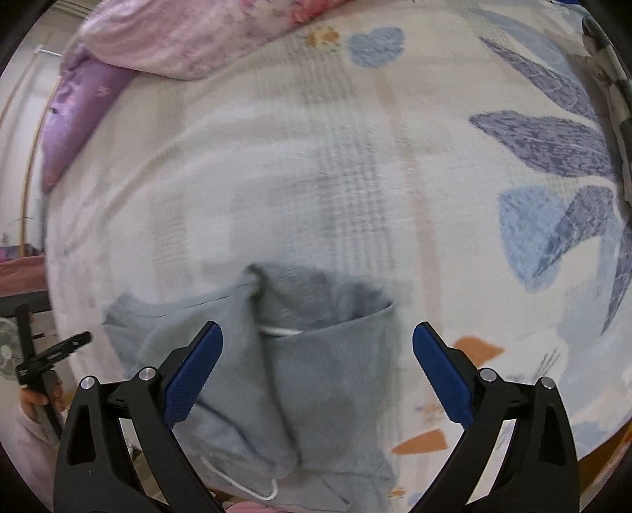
Operator: What's the as-the-crow-flies distance from pixel [355, 83] to pixel [143, 122]? [mm]
Robot: 351
Operator: I want to know how far pixel [143, 122] is from the camera. [mm]
Robot: 292
Operator: Estimate depth: pixel [355, 83]. [mm]
Robot: 205
Operator: Pixel [279, 166] — depth? [mm]
Robot: 234
Operator: How do pixel [456, 119] and pixel [144, 122] compare, which is closer to the camera?
Robot: pixel [456, 119]
Operator: What distance is pixel [393, 237] from the camera at? [mm]
Robot: 211
